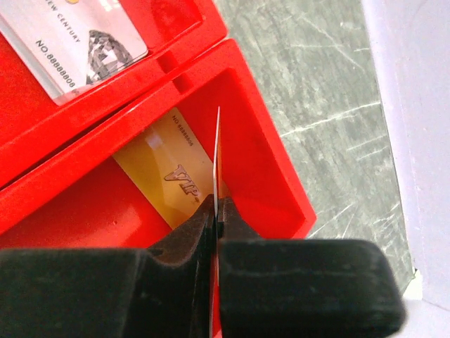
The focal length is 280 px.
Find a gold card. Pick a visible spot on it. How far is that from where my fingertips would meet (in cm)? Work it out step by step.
Where the fingertips would meet: pixel (224, 198), depth: about 14.9 cm
Gold card: pixel (164, 161), depth: about 18.8 cm
Forward = object depth - fingertip depth = 18.8 - 14.9 = 3.9 cm
Right of the fingertips: about -4.1 cm
Down from the fingertips: about -2.1 cm
Straight-line distance = sqrt(forward^2 + right^2 + down^2) = sqrt(3.9^2 + (-4.1)^2 + (-2.1)^2) = 6.0 cm
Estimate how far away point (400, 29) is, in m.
0.307
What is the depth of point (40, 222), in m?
0.153
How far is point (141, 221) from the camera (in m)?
0.186
